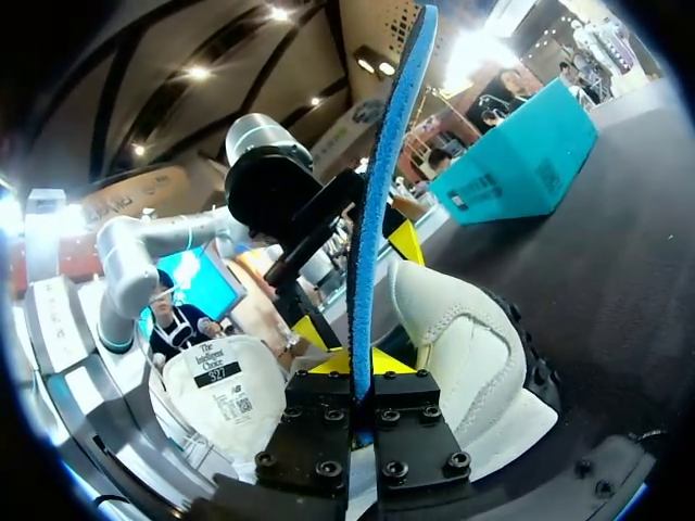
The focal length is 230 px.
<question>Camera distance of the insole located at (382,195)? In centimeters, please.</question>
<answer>6.8 cm.</answer>
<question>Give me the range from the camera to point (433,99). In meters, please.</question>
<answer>4.840 m.</answer>
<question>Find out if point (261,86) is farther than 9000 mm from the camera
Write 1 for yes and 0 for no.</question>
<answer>0</answer>
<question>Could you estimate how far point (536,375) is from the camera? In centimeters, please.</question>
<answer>8.4 cm.</answer>
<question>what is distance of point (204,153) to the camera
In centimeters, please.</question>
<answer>440.8 cm.</answer>
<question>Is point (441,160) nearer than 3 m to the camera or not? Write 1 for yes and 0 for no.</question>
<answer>1</answer>
